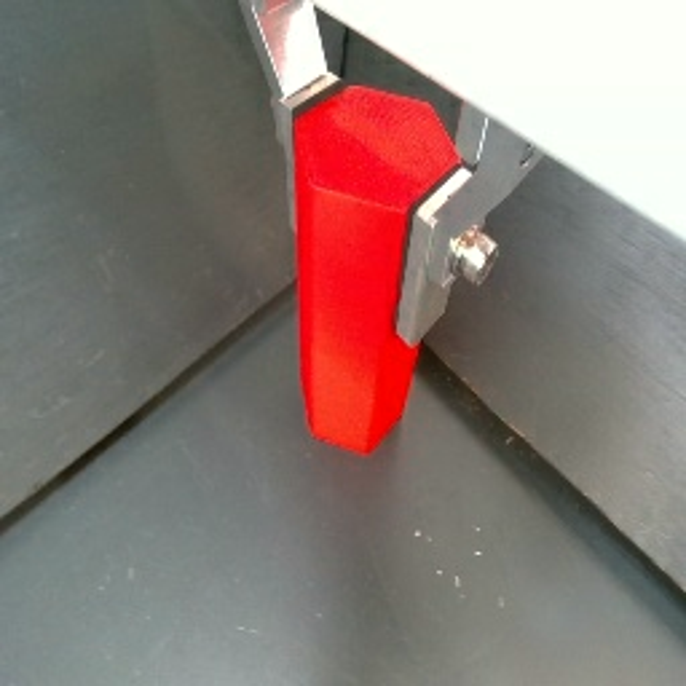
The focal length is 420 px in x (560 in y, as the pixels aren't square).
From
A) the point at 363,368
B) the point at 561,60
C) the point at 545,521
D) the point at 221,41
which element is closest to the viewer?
the point at 561,60

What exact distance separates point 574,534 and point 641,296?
0.251ft

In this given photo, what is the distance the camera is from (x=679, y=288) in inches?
6.19

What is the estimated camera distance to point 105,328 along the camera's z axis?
17.7 cm

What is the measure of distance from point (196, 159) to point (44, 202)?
0.064m

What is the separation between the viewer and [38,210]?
0.164 m

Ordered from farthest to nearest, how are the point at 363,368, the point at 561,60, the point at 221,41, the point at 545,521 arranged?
the point at 221,41, the point at 545,521, the point at 363,368, the point at 561,60

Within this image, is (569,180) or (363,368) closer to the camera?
(363,368)

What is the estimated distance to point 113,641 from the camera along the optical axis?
0.148 meters

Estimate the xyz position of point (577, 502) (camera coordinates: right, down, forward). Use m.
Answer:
(0.102, 0.050, 0.175)

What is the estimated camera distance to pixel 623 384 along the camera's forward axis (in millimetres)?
164

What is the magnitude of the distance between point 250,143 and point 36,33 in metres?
0.089

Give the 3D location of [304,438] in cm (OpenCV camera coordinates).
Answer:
(-1.4, 3.1, 19.0)

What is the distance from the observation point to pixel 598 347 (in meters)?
0.168

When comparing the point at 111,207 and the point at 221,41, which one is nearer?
the point at 111,207

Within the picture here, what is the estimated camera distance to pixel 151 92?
0.184 meters

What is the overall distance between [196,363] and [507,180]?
5.95 inches

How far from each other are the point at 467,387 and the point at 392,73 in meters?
0.131

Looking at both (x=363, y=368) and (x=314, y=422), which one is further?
(x=314, y=422)

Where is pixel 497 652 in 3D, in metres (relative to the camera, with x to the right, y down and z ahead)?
(0.059, 0.083, 0.150)

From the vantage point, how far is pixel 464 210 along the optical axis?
4.23 inches

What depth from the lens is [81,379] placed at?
0.566ft

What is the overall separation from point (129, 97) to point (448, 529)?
0.632 ft
